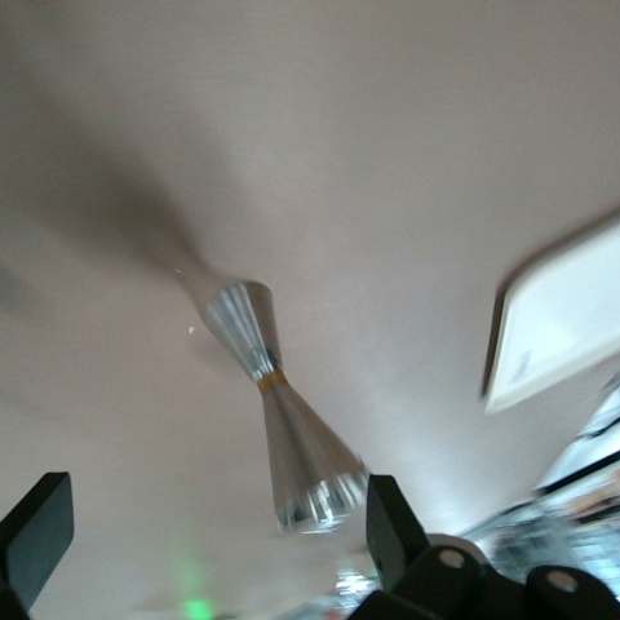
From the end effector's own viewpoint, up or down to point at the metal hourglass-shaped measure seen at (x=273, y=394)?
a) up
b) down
a
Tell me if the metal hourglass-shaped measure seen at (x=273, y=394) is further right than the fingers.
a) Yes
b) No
a
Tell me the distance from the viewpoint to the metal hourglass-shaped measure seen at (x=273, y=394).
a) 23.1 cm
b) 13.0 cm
a
